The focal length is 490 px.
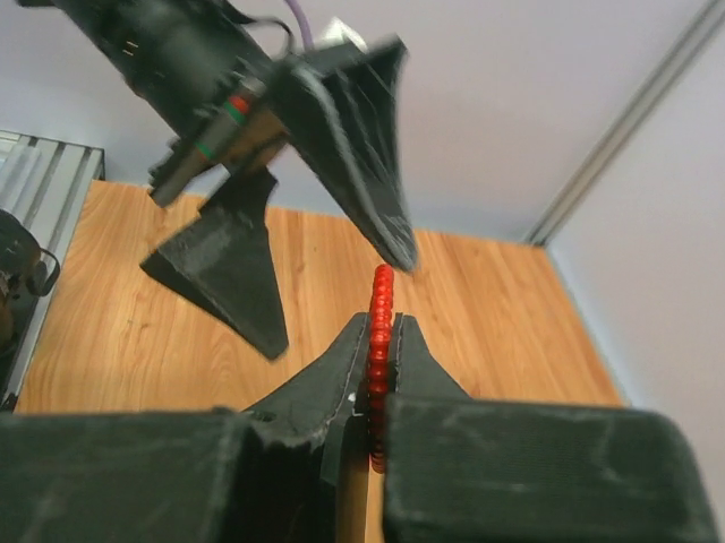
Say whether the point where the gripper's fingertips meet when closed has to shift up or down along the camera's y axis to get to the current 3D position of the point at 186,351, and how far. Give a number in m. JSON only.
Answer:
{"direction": "down", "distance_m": 0.065}

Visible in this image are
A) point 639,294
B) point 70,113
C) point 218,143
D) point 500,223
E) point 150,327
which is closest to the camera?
point 218,143

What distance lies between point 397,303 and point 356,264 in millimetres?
80

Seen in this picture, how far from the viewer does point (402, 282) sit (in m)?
0.684

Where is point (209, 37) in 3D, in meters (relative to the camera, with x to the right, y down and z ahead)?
(-0.065, -0.099, 0.209)

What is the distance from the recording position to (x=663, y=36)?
64.0 centimetres

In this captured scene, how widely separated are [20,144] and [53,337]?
0.298 meters

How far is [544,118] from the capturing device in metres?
0.715

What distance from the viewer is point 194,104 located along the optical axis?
0.210 m

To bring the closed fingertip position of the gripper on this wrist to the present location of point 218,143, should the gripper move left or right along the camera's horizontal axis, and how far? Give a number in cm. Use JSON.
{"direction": "left", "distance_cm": 5.9}

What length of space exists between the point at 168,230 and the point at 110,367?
0.197 meters

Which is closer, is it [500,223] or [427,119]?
[427,119]

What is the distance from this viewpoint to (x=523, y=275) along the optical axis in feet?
2.594

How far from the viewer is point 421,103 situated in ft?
2.201

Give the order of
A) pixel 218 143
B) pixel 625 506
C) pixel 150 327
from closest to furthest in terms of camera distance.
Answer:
pixel 625 506 → pixel 218 143 → pixel 150 327

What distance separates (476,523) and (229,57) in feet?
0.723

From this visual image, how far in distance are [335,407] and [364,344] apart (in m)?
0.035

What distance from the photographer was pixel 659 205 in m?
0.677

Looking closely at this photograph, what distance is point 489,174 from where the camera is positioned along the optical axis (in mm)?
782

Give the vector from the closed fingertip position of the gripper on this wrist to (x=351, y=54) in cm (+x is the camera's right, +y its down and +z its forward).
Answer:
(-0.9, -10.1, 3.9)

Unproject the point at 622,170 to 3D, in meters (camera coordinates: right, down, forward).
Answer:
(0.416, -0.162, 0.745)

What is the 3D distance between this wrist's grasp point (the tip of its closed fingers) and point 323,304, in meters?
0.465

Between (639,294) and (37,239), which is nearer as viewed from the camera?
(37,239)

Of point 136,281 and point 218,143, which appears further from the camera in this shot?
point 136,281

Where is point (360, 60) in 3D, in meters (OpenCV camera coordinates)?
(0.000, -0.085, 0.194)

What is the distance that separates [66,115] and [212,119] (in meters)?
0.559

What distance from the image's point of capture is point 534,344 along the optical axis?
2.248 ft
